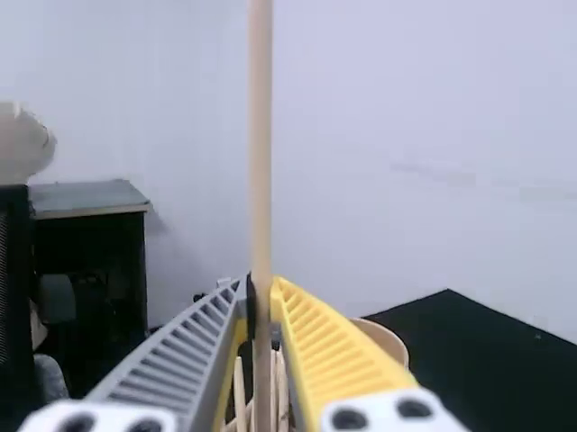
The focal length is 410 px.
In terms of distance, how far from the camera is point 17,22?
116.6 centimetres

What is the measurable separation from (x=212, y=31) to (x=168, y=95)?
249 millimetres

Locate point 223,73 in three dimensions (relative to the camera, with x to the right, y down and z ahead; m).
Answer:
(-0.174, -0.430, 1.287)

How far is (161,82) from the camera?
1333 mm

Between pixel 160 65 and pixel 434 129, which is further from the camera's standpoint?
pixel 160 65

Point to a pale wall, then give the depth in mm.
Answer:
(406, 108), 740 mm

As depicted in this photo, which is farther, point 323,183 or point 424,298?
point 323,183

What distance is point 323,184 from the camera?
94.9 cm

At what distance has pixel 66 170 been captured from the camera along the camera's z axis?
1323 millimetres

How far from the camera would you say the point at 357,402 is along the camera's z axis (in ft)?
0.248

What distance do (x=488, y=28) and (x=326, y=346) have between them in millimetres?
671

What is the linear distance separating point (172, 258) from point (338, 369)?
1.480m

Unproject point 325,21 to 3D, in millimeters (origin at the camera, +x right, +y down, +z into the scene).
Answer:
(97, -399, 867)

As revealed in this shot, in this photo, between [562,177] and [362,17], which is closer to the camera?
[562,177]

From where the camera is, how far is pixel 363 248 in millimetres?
875

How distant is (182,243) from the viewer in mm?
1497

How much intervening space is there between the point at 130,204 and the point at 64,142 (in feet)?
1.000

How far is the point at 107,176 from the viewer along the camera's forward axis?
1361mm
